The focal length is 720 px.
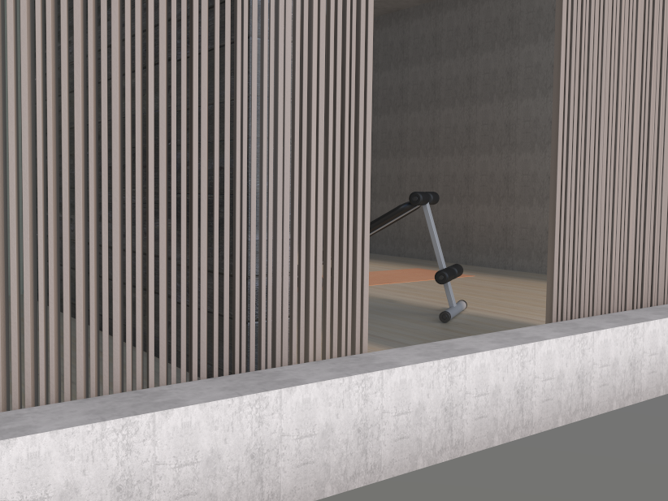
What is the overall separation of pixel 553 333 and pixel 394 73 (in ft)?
19.8

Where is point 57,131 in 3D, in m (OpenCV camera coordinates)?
(-0.64, -0.27, 1.64)

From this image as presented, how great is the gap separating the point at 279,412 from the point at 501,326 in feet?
8.24

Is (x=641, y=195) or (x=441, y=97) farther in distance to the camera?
(x=441, y=97)

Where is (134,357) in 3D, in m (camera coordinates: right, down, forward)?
(-0.88, 0.47, 3.18)

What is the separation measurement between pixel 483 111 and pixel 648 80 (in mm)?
4115

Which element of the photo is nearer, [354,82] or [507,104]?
[354,82]

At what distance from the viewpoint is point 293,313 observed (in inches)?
80.6

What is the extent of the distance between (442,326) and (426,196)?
0.77 meters

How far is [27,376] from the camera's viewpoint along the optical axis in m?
1.61

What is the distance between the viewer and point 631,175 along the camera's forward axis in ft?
10.0

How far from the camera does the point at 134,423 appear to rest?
5.10 feet

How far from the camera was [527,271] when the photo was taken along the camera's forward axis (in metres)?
6.82

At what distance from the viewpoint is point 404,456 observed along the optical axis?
6.77ft

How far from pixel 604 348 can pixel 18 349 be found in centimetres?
199

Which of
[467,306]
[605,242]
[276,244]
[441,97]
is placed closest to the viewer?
[276,244]

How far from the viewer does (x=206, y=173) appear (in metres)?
1.84

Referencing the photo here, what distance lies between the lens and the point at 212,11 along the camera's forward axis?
2.67 meters

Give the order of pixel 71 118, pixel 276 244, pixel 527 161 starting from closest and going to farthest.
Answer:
pixel 276 244, pixel 71 118, pixel 527 161

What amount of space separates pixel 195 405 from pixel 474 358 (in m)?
0.94

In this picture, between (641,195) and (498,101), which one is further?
(498,101)

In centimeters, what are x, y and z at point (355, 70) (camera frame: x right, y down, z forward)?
(6, -55, 217)

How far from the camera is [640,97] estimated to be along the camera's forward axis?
3.08 meters
